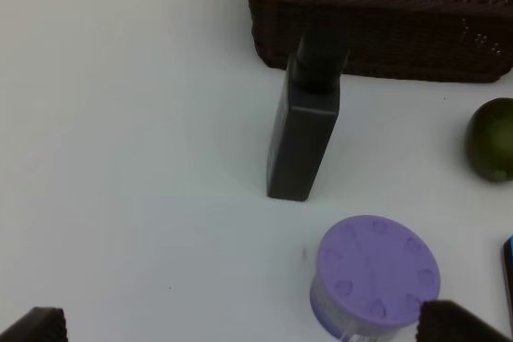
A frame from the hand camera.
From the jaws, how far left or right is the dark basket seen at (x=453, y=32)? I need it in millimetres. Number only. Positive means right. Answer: +186
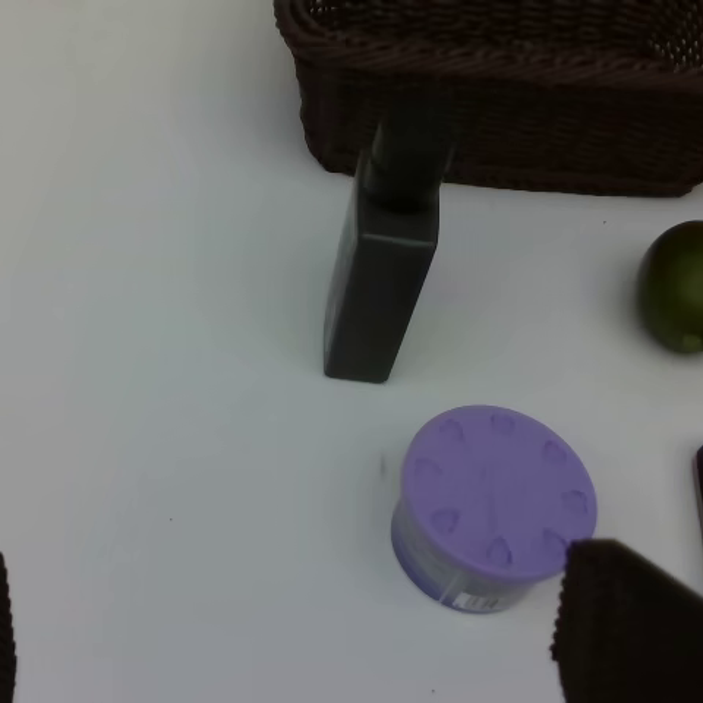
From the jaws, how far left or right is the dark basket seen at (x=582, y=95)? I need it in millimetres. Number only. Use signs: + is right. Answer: +162
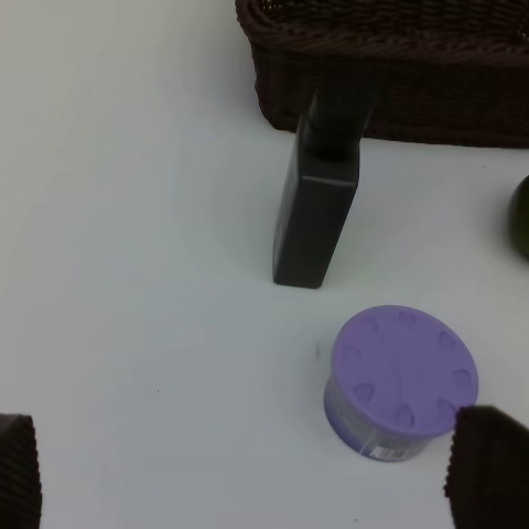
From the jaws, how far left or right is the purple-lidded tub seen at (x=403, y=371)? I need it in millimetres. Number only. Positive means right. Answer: +91
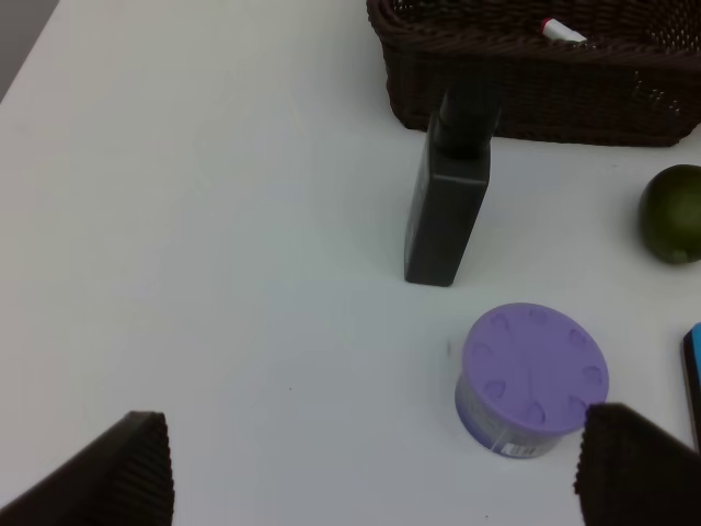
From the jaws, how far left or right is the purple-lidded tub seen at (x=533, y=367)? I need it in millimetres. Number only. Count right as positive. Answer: +91
